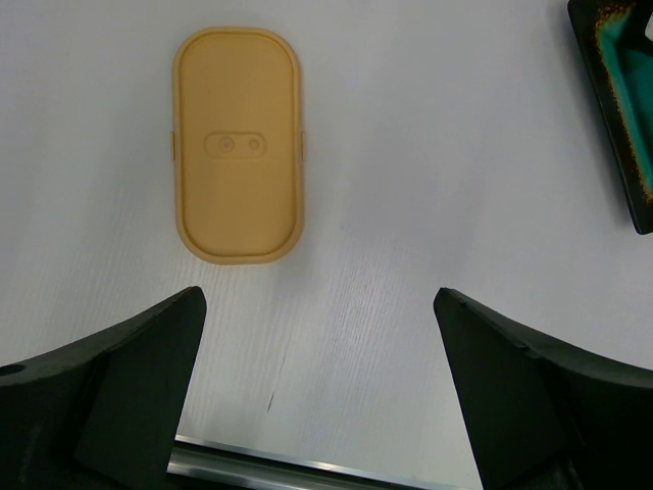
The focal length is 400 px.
Q: Would pulling the teal plate at (615, 45) to the left bring it closer to the centre of the photo?
A: yes
Q: To bring the lid within the gripper's grasp, should the gripper travel toward the camera image's left side?
A: yes
Q: Suppose the teal plate at (615, 45) and a cup placed at the exact middle of the image trade positions. Which way does the cup travel, left or right?
A: right
